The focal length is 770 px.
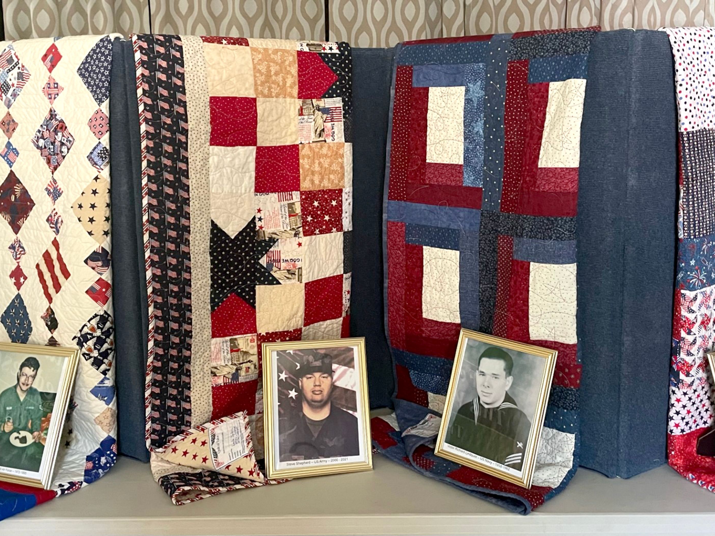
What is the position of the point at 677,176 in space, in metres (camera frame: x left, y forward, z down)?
(-0.58, 1.36, -0.16)

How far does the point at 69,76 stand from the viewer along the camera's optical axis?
1.42m

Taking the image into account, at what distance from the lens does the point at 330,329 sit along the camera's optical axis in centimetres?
163

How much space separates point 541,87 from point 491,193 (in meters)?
0.22

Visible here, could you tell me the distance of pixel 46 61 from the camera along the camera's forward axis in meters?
1.43

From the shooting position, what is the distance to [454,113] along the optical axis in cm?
149

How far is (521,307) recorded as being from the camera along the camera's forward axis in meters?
1.43

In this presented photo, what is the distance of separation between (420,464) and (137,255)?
0.67 m

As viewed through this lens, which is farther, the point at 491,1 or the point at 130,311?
the point at 491,1

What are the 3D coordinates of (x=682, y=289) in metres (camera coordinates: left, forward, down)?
(-0.59, 1.38, 0.04)

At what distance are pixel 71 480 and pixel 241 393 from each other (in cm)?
35

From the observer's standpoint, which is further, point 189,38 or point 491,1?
point 491,1

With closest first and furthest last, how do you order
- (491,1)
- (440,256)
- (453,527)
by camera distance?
(453,527), (440,256), (491,1)

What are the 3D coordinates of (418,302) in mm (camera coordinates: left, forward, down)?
(-128, 1590, 72)

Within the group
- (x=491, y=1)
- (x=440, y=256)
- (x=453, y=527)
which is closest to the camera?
(x=453, y=527)

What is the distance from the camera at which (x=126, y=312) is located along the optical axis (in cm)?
148

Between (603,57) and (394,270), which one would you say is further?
(394,270)

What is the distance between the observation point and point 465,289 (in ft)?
4.98

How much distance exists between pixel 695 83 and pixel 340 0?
1094 millimetres

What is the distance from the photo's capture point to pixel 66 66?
1.42m

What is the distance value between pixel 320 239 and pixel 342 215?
0.23 feet

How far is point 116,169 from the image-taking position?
144 centimetres

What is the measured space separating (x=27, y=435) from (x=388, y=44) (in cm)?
137
